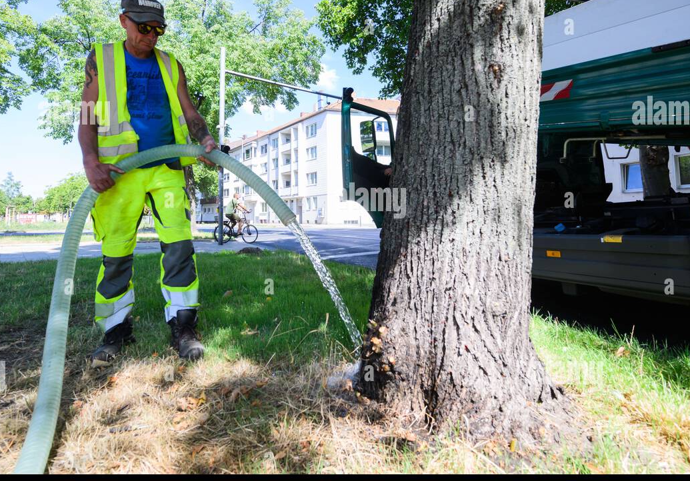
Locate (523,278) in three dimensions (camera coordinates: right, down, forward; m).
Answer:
(0.80, 0.17, 1.91)

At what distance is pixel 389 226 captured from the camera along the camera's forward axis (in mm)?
2115

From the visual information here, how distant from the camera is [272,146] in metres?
59.2

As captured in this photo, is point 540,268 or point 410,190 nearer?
point 410,190

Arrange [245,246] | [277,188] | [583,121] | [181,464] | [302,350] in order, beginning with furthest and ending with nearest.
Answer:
[277,188] → [245,246] → [583,121] → [302,350] → [181,464]

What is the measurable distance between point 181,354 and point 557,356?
228 centimetres

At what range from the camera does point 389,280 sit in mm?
2048

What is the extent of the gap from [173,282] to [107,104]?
120 centimetres

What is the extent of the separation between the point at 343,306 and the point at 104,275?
5.16 feet

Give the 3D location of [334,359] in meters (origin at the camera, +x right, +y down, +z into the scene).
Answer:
(-0.06, 0.67, 2.50)

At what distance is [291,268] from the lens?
6.66 m

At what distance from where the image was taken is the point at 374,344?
2.00 metres

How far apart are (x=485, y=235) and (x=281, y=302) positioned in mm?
2520

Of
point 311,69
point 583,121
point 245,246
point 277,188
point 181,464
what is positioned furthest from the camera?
point 277,188

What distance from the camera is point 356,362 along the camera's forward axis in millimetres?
2337

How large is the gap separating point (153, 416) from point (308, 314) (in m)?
1.65

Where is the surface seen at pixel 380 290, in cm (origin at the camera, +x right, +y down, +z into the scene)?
(18, 24, 212)

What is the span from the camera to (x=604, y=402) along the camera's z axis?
2.02m

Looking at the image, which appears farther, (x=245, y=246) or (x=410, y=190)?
(x=245, y=246)

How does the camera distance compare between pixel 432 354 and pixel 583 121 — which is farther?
pixel 583 121

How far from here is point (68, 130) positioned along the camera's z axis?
727 inches

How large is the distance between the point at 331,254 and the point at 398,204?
824 centimetres

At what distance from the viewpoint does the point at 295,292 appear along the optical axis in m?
4.52
